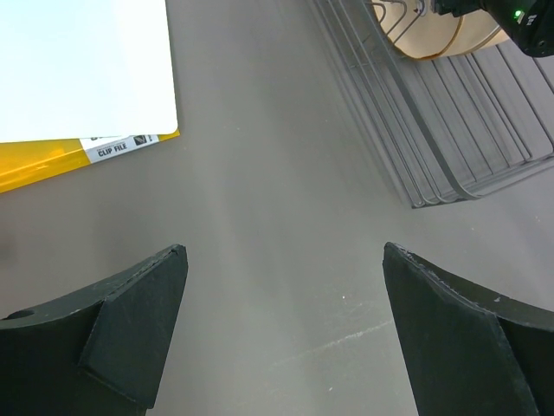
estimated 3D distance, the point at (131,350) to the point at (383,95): 0.438 m.
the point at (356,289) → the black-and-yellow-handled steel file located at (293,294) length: Not in frame.
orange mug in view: No.
